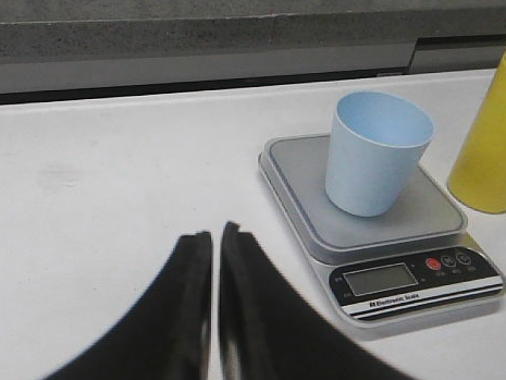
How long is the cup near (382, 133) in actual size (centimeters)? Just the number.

10.2

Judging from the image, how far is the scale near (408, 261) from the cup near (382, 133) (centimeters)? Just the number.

10.5

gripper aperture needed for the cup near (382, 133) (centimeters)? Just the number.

6.5

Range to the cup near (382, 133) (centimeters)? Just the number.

44.7

